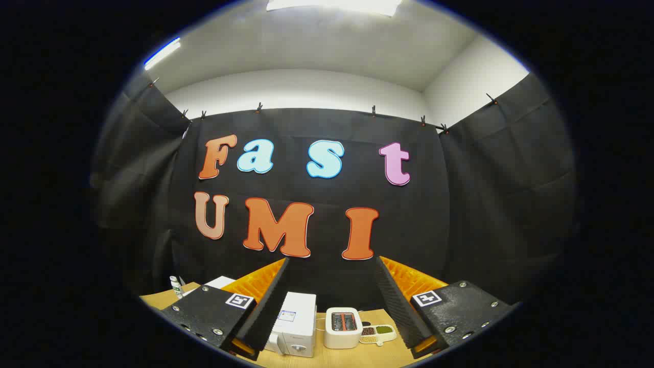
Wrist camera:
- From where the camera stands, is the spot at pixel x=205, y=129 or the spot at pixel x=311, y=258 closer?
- the spot at pixel x=311, y=258
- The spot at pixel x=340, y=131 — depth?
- approximately 90.0 cm
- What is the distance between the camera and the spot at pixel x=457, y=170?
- approximately 84.5 cm
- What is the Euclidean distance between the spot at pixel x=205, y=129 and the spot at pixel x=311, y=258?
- approximately 124.6 cm
